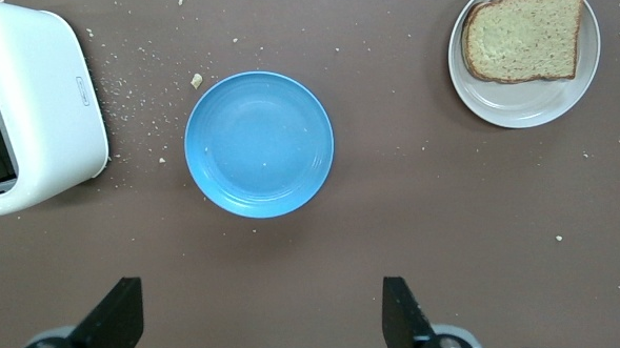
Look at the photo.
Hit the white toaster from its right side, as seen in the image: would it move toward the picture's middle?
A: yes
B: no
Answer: B
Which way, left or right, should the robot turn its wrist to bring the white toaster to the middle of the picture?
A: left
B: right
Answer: A
